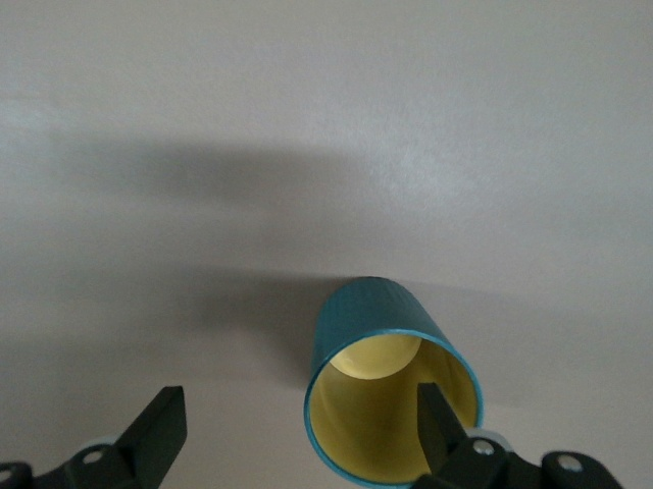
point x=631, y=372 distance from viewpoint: 11in
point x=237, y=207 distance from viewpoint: 10in
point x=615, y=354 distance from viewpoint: 11in
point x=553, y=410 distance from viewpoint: 11in
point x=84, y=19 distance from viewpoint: 9in
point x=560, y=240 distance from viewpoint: 10in
